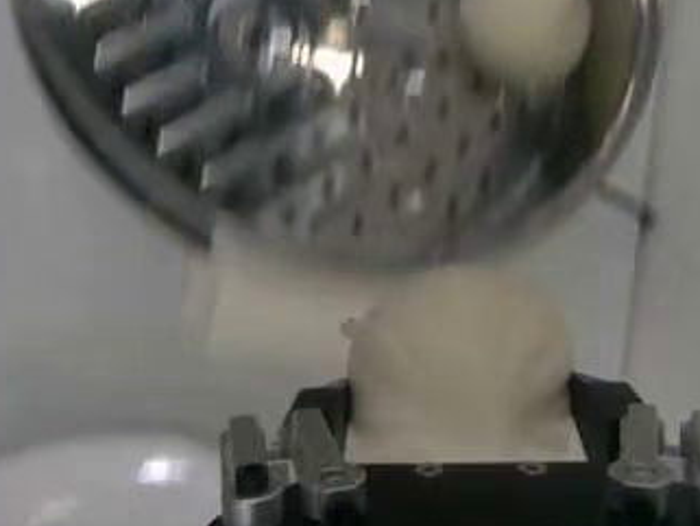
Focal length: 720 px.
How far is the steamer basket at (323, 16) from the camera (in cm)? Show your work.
Physical size: about 29.5 cm
Edge pixels: (27, 45), (659, 45)
Apparent size = 659 - 27 = 632 px
Distance from the camera = focal length * physical size / apparent size = 720 * 29.5 / 632 = 33.6 cm
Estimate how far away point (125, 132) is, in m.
0.315
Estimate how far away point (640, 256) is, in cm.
60.3
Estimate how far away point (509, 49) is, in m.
0.376
